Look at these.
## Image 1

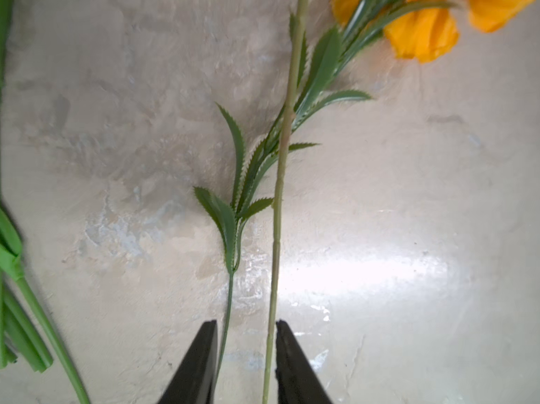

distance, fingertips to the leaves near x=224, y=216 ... 0.055 m
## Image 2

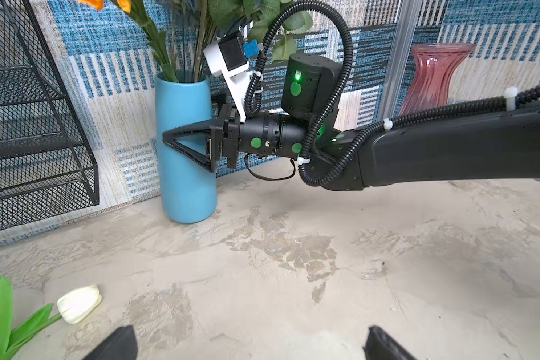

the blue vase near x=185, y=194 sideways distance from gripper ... left by 0.096 m
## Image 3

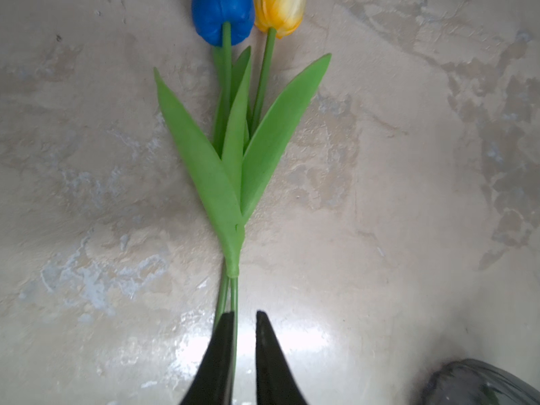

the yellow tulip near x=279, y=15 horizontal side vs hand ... right
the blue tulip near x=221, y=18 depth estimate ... 0.125 m
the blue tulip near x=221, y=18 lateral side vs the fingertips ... left
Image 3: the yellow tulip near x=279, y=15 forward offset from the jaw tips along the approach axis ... 0.104 m
